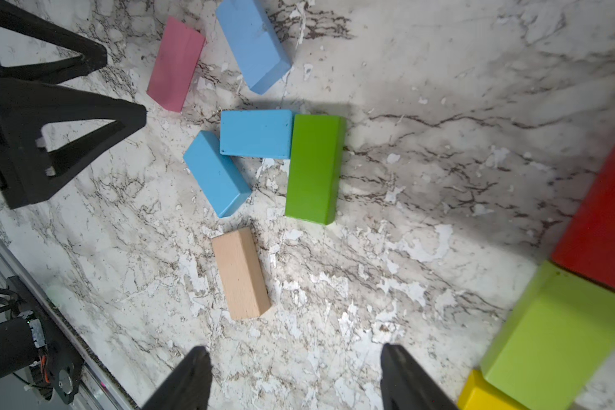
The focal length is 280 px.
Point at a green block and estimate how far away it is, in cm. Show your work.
Pixel: (565, 327)
Endpoints: (519, 401), (593, 283)
Apparent size = √((593 - 519)² + (401 - 283)²) = 139 px
True size ≈ 6.0 cm
Distance from the camera = focal length · true size / apparent size = 280 · 6.0 / 139 = 12.1 cm
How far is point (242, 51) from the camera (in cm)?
18.5
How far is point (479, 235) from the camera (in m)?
0.144
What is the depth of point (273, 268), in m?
0.206
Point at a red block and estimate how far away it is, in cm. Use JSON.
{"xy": [180, 45], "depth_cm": 21.1}
